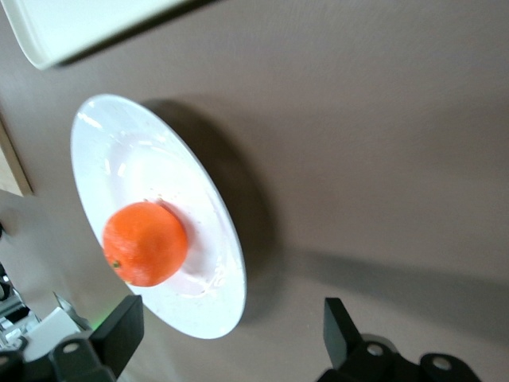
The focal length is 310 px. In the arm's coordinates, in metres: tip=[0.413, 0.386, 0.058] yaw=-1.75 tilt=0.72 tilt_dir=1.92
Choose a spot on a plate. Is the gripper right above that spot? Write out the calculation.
Plate: pixel (130, 158)
Spot straight below the gripper: (298, 244)
Error right in the picture ≈ -0.174 m
Error up in the picture ≈ 0.029 m
Picture right, in the arm's axes = (cos(yaw), sin(yaw)) = (cos(-1.75), sin(-1.75)) = (-0.178, -0.984)
Picture up, in the arm's axes = (-sin(yaw), cos(yaw)) = (0.984, -0.178)
Move = error right × picture right + error up × picture up = -0.174 × (-0.178, -0.984) + 0.029 × (0.984, -0.178) = (0.060, 0.166) m
Target = tip + move = (0.413, 0.386) + (0.060, 0.166) = (0.473, 0.552) m
Length of the move = √(0.060² + 0.166²) = 0.177 m
Lined up (within 0.02 m)? 0.177 ≥ 0.02, so no
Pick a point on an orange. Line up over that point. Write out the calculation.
Orange: pixel (144, 236)
Spot straight below the gripper: (298, 244)
Error right in the picture ≈ -0.118 m
Error up in the picture ≈ -0.016 m (measured in the arm's xy plane; from this camera angle, the point appears above the landing spot)
Picture right, in the arm's axes = (cos(yaw), sin(yaw)) = (cos(-1.75), sin(-1.75)) = (-0.178, -0.984)
Picture up, in the arm's axes = (-sin(yaw), cos(yaw)) = (0.984, -0.178)
Move = error right × picture right + error up × picture up = -0.118 × (-0.178, -0.984) + (-0.016) × (0.984, -0.178) = (0.005, 0.119) m
Target = tip + move = (0.413, 0.386) + (0.005, 0.119) = (0.418, 0.505) m
Length of the move = √(0.005² + 0.119²) = 0.119 m
Lined up already (within 0.02 m)? 0.119 ≥ 0.02, so no
